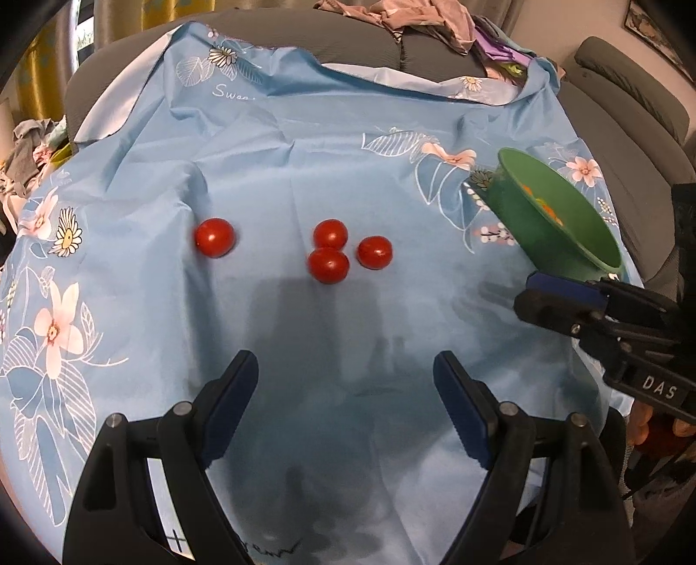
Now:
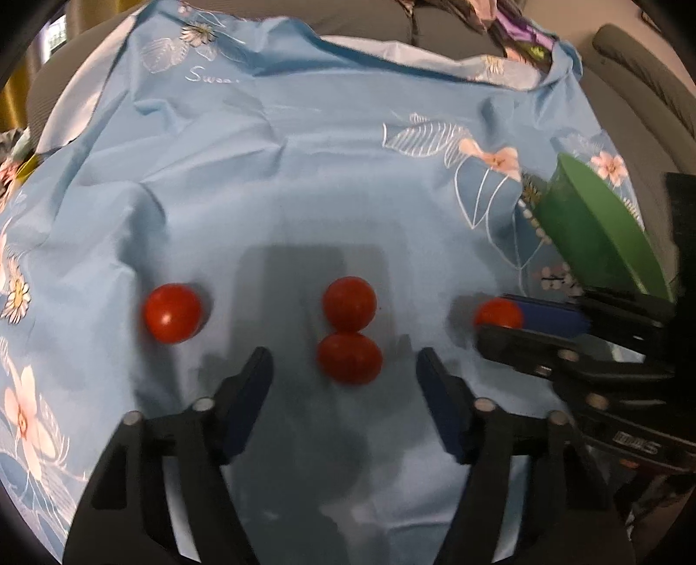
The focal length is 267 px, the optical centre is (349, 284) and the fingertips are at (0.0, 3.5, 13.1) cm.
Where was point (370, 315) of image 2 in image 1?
[344, 242]
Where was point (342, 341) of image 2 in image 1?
[324, 253]
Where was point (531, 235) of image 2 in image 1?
[472, 205]
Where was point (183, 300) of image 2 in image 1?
[223, 228]
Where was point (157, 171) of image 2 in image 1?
[202, 157]
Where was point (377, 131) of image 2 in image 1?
[358, 138]
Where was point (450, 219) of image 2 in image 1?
[411, 199]
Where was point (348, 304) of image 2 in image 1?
[330, 234]
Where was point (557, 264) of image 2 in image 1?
[493, 224]
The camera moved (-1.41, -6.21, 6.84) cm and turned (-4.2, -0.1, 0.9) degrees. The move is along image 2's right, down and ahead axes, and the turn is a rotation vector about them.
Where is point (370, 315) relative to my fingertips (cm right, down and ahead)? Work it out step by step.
Match in image 1: (344, 242)
Lens distortion: small
With the camera's turn undone = (344, 242) rotated by (4.2, 0.1, -0.9) degrees = (344, 222)
Parallax in y = 222 - 315 = -93 px
Pixels from centre = 222 - 284 = -62 px
Depth = (focal length × move down - pixels from centre × move ahead) / parallax = (267 × (-6.21) - (-62) × 6.84) / (-93) = (-1658.07 - (-424.08)) / (-93) = -1233.99 / (-93) = 13.3 cm
Right of the camera = (x - centre x) × depth / focal length = (370 - 349) × 13.3 / 267 = 1.0 cm
Down from the camera = (y - centre y) × depth / focal length = (315 - 284) × 13.3 / 267 = 1.5 cm
From the fingertips = (right, down, depth) - fingertips = (1.0, 1.5, 13.3) - (0.0, 3.5, 13.1) = (1.0, -2.0, 0.2) cm
If I closed now, would that point be between the fingertips? maybe
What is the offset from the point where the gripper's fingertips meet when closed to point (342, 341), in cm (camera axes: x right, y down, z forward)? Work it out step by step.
Match in image 1: (324, 253)
Lens distortion: small
With the camera's turn undone = (324, 253) rotated by (4.2, 0.1, -0.9) degrees = (324, 233)
Parallax in y = 233 - 341 = -108 px
Pixels from centre = 233 - 284 = -51 px
Depth = (focal length × move down - pixels from centre × move ahead) / parallax = (267 × (-6.21) - (-51) × 6.84) / (-108) = (-1658.07 - (-348.84)) / (-108) = -1309.23 / (-108) = 12.1 cm
Right of the camera = (x - centre x) × depth / focal length = (342 - 349) × 12.1 / 267 = -0.3 cm
Down from the camera = (y - centre y) × depth / focal length = (341 - 284) × 12.1 / 267 = 2.6 cm
From the fingertips = (right, down, depth) - fingertips = (-0.3, 2.6, 12.1) - (0.0, 3.5, 13.1) = (-0.3, -0.9, -1.0) cm
If I closed now, would that point be between the fingertips? maybe
